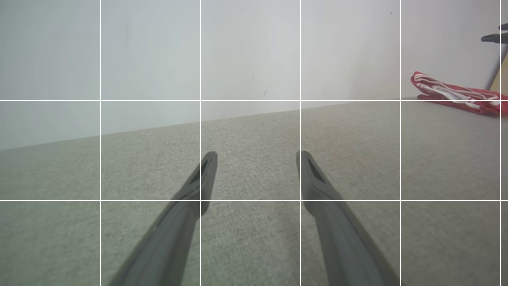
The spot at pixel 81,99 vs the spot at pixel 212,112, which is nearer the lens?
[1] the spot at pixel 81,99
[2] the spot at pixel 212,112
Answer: 1
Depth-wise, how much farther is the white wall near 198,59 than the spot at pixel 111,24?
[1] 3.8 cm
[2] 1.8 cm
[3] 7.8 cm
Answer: 3
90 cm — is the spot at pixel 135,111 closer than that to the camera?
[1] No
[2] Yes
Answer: 2
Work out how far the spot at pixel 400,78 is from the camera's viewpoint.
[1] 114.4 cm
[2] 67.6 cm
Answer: 2
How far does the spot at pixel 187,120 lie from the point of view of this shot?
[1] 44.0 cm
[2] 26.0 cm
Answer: 1
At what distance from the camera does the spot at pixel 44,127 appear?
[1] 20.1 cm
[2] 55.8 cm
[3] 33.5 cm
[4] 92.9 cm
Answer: 3
